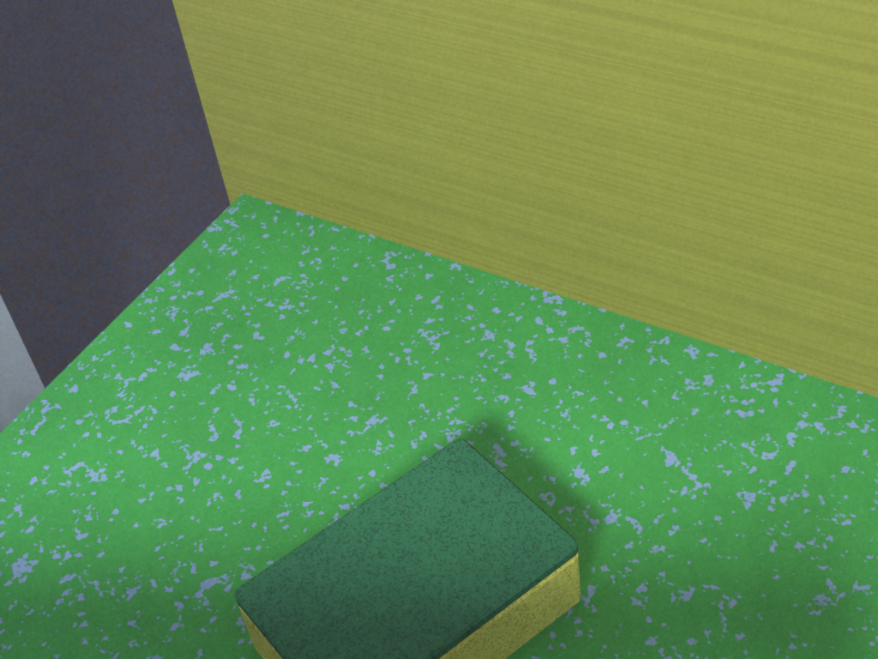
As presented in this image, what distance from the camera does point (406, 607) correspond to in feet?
1.608

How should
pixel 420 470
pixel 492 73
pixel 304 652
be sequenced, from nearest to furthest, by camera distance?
pixel 304 652
pixel 420 470
pixel 492 73

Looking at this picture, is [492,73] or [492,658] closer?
[492,658]

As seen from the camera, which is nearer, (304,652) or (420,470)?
(304,652)

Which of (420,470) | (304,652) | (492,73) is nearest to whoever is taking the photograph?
(304,652)

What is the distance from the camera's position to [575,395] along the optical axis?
60.8cm

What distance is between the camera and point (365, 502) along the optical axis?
0.527m

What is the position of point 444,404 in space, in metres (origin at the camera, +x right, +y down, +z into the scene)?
(0.003, 0.035, 0.612)

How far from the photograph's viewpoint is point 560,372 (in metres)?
0.619

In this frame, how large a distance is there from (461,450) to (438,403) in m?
0.075

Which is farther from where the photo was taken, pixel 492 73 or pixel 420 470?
pixel 492 73

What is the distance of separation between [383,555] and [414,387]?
0.425 feet

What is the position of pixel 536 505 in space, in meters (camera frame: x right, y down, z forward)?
(0.038, 0.070, 0.517)

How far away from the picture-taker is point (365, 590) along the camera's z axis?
497 millimetres

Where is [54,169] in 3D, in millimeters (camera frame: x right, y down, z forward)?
(-573, -238, 1952)

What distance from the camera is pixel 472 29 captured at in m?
0.568

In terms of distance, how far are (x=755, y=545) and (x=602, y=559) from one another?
0.207 ft

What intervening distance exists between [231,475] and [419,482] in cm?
10.8

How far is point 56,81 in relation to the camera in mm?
2122

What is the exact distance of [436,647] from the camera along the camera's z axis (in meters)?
0.477

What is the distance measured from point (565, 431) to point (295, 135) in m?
0.216

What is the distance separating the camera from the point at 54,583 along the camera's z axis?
0.564 m

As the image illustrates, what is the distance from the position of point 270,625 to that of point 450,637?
0.068 meters
